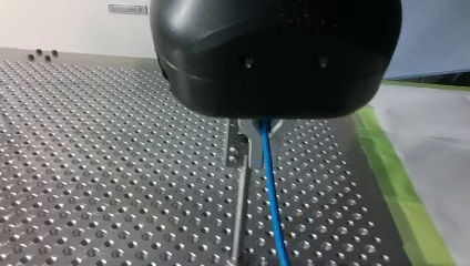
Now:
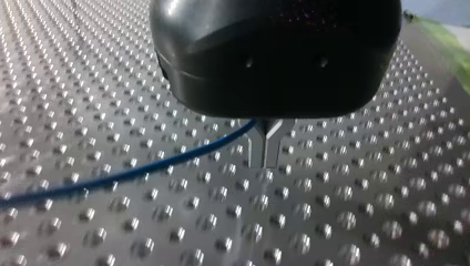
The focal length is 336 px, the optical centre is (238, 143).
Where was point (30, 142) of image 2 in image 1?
out of view
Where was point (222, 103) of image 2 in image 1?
on the gripper
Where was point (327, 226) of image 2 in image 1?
out of view
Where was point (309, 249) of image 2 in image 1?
out of view
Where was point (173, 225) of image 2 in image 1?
out of view
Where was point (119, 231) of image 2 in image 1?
out of view
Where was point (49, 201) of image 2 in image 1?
out of view
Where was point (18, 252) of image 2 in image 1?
out of view
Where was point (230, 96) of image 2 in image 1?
on the gripper
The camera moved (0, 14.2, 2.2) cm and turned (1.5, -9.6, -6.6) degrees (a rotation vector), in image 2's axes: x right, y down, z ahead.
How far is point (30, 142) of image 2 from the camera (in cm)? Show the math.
In image 1: out of view, so can't triangulate
Estimated depth ≈ 18.5 cm
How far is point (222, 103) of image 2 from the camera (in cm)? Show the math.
In image 1: it moves with the camera, so can't triangulate
Estimated depth ≈ 8.8 cm
